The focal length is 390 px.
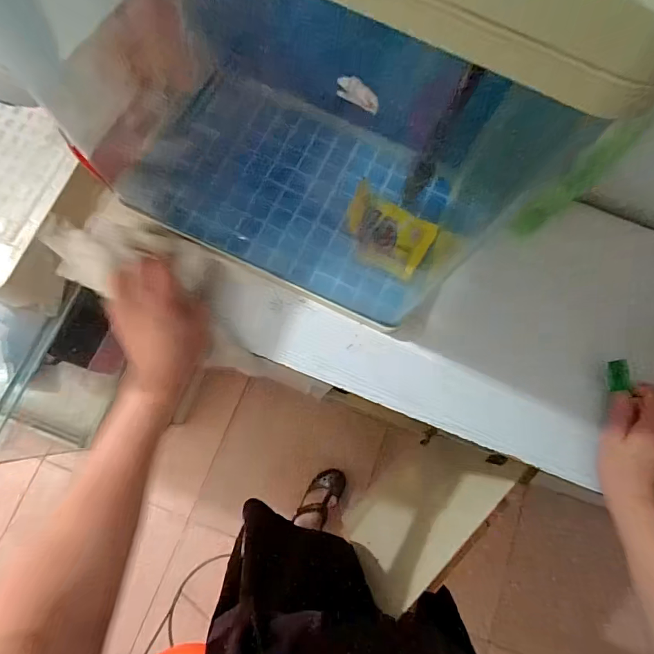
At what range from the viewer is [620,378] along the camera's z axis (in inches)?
16.93

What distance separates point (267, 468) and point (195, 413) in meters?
0.312

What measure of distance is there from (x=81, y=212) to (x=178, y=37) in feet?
0.740

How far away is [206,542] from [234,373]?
532mm

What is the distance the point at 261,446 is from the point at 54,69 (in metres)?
1.183

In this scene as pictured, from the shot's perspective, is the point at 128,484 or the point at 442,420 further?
the point at 442,420

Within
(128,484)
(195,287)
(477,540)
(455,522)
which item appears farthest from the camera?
(455,522)

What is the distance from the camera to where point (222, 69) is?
0.447 metres

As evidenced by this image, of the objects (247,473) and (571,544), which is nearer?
(571,544)

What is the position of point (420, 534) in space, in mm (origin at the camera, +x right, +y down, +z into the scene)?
(172, 381, 708)

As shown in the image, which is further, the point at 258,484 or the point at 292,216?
the point at 258,484

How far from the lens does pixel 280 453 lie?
134.4cm

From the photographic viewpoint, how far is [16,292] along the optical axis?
44.4cm

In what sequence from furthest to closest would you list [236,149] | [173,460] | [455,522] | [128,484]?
[173,460] → [455,522] → [236,149] → [128,484]

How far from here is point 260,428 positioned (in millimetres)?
1339

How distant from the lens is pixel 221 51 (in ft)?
1.438

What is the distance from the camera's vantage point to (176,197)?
467mm

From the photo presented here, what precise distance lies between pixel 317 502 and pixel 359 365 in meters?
0.832

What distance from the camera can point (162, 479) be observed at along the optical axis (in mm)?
1168

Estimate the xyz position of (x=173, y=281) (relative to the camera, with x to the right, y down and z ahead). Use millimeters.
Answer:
(-159, -47, 400)

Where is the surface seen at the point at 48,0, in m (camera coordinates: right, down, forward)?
(-0.217, -0.255, 0.301)

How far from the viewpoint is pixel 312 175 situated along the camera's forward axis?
0.479 metres

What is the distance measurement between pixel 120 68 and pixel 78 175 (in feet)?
0.438
